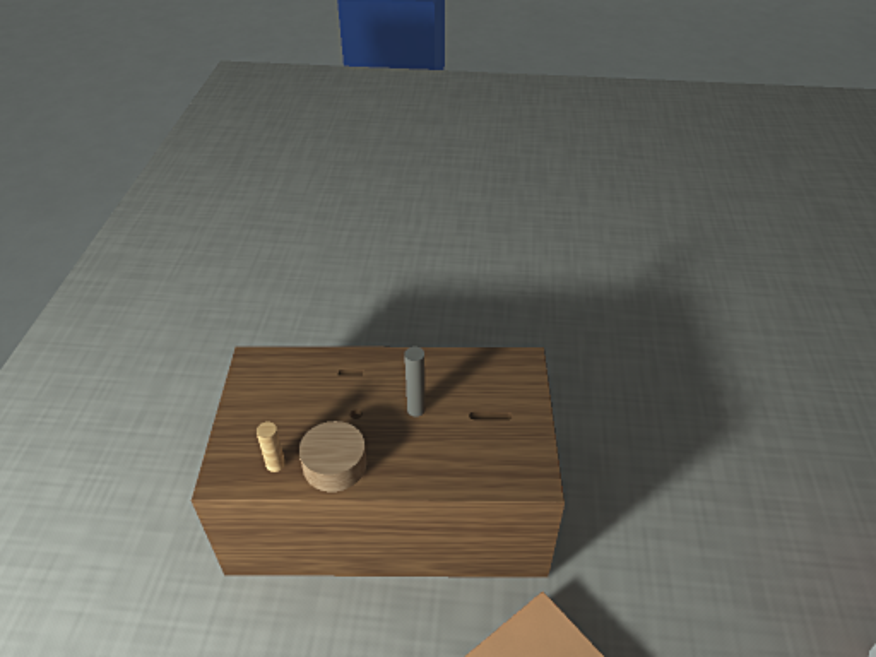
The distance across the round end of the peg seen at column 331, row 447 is 3.2 cm.
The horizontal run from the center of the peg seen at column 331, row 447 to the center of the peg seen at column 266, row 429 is 3.0 cm.
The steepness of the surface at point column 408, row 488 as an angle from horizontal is 0 deg.
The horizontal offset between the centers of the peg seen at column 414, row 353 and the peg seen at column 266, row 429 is 7.8 cm.
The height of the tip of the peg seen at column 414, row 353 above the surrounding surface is 4.4 cm.
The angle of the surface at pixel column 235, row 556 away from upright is 0 deg.
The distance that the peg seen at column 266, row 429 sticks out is 2.8 cm.
